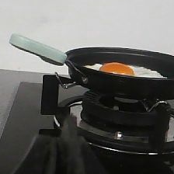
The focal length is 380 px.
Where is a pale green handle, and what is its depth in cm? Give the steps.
Position in the image: (36, 46)
Edges: (9, 38), (66, 61)
Size in the image = √((66 - 9)² + (61 - 38)²) = 61 px
Real size ≈ 6.4 cm
Depth = focal length × real size / size in the image = 380 × 6.4 / 61 = 39.9 cm
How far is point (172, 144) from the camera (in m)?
0.420
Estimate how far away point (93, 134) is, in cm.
42.1
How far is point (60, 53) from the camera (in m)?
0.398
